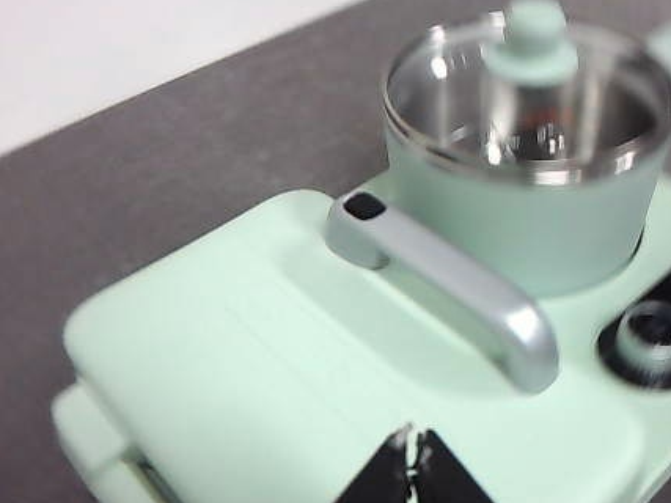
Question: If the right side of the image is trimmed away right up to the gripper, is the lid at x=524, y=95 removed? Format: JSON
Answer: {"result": "yes"}

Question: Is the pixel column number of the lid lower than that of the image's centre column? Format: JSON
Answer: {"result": "no"}

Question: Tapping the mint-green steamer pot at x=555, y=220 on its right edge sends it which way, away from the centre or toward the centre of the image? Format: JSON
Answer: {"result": "toward the centre"}

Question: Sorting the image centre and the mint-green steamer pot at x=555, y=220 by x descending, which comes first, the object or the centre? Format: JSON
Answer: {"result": "the object"}

